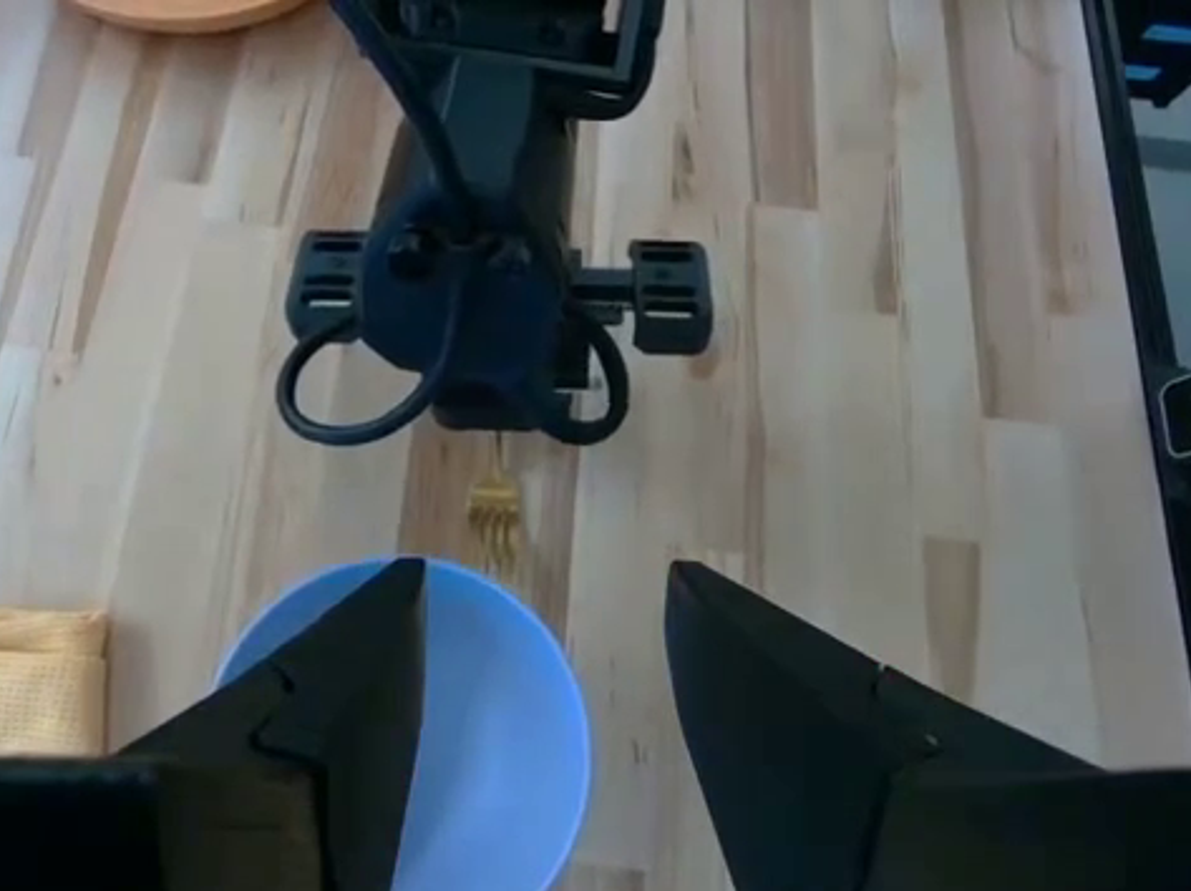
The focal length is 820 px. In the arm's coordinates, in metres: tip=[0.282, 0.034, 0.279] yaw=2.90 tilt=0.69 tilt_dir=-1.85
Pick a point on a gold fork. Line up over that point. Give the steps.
Gold fork: pixel (494, 494)
Going straight down, the gripper lands at: (494, 709)
Offset right in the picture ~ 0.001 m
Offset up in the picture ~ 0.107 m
Picture right, in the arm's axes = (cos(yaw), sin(yaw)) = (cos(2.90), sin(2.90)) = (-0.971, 0.239)
Picture up, in the arm's axes = (-sin(yaw), cos(yaw)) = (-0.239, -0.971)
Move = offset right * picture right + offset up * picture up = 0.001 * (-0.971, 0.239) + 0.107 * (-0.239, -0.971) = (-0.027, -0.104) m
Goal = tip + move = (0.282, 0.034) + (-0.027, -0.104) = (0.255, -0.070) m
Distance to move = sqrt((-0.027)**2 + (-0.104)**2) = 0.107 m
Already lined up (within 0.02 m)? 0.107 >= 0.02, so no
